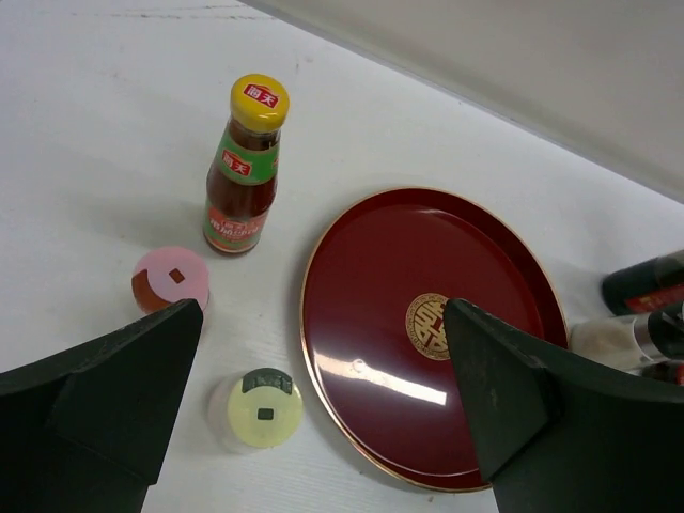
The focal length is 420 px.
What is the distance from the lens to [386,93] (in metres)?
0.53

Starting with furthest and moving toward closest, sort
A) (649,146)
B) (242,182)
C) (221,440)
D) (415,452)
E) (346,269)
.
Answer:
(649,146) → (346,269) → (415,452) → (221,440) → (242,182)

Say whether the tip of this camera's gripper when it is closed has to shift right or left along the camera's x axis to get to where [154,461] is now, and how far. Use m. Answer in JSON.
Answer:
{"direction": "left", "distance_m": 0.045}

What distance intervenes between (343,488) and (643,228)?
56.8 centimetres

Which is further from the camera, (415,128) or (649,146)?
(649,146)

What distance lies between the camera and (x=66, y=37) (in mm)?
416

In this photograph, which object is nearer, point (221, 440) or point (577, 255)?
point (221, 440)

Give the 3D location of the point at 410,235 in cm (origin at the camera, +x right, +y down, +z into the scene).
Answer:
(8.5, -3.0, 46.1)

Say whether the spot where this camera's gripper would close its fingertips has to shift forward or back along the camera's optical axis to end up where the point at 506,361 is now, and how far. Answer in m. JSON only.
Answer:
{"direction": "back", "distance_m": 0.053}

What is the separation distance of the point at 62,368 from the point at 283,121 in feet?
0.61

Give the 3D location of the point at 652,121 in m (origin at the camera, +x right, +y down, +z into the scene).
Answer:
(0.440, -0.195, 0.569)

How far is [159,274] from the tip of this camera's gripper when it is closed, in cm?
15.4

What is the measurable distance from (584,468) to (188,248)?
36.3cm

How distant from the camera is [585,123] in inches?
23.61

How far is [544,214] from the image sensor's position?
546 mm

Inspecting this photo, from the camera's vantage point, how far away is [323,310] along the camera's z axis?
398mm

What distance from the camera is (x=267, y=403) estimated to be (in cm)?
25.4

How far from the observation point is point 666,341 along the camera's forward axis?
0.39 meters

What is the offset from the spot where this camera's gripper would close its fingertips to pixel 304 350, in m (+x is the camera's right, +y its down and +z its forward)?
(-0.021, 0.058, 0.208)

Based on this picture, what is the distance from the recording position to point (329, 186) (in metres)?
0.45

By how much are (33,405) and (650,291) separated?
22.90 inches

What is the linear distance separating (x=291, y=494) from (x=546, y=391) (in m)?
0.32

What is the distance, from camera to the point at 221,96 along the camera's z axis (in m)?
0.45

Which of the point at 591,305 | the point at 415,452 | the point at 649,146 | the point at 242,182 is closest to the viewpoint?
the point at 242,182

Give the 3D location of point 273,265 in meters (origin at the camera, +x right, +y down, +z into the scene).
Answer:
(-0.059, 0.003, 0.402)

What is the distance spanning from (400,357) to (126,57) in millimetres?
417

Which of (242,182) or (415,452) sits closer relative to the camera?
(242,182)
